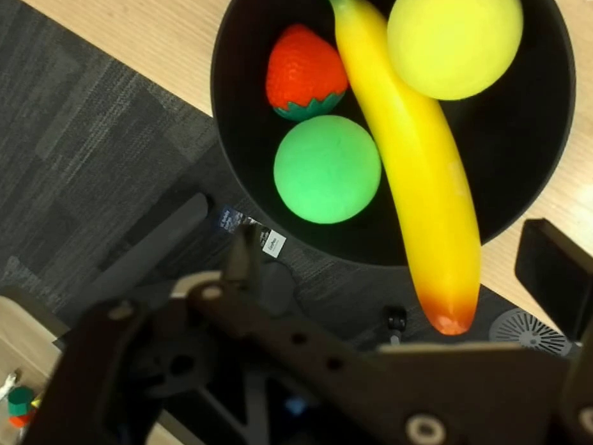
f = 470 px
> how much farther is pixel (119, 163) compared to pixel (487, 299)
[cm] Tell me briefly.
23.0 centimetres, approximately.
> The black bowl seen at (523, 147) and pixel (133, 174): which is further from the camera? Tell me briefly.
It would be pixel (133, 174).
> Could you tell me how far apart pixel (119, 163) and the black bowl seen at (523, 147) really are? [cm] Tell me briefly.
Somewhere around 135.5 centimetres.
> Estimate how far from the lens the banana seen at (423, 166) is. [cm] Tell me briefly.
About 21.8 centimetres.
